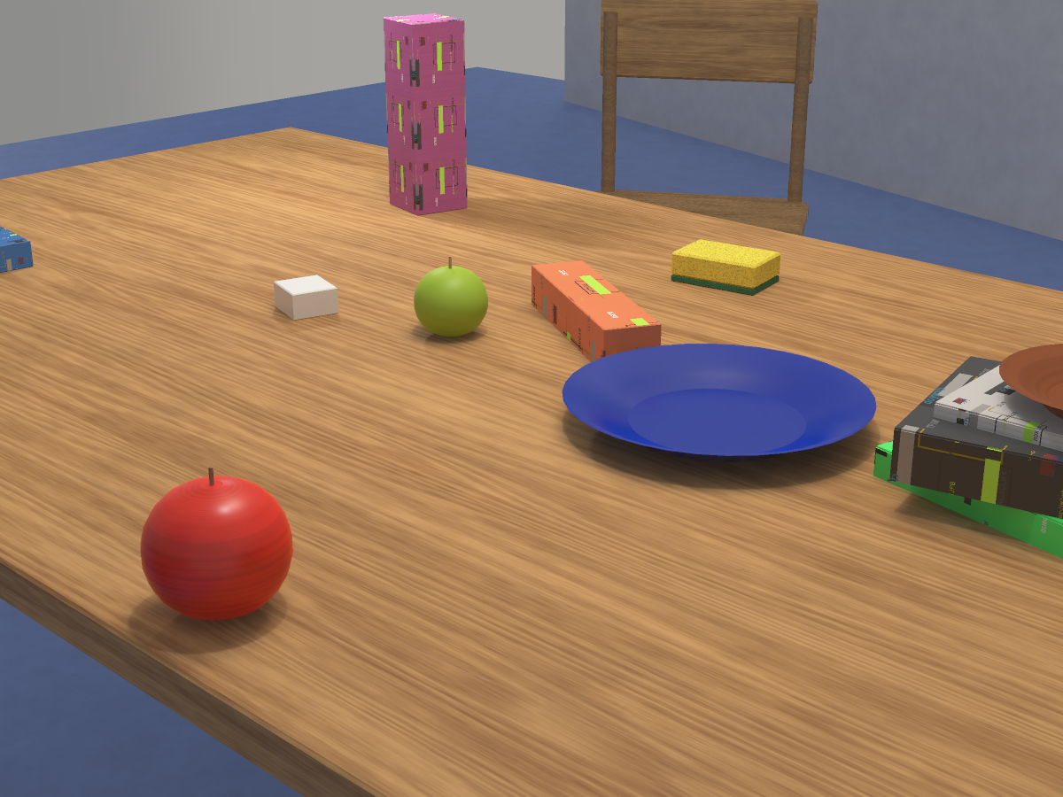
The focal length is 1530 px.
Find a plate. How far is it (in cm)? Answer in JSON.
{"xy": [718, 400], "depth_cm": 113.0}
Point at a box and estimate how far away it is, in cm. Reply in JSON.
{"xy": [591, 310], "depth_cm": 122.5}
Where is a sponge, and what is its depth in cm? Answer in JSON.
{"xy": [725, 266], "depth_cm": 139.0}
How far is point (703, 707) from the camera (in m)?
0.754
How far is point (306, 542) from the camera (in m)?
0.922
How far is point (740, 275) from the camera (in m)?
1.384
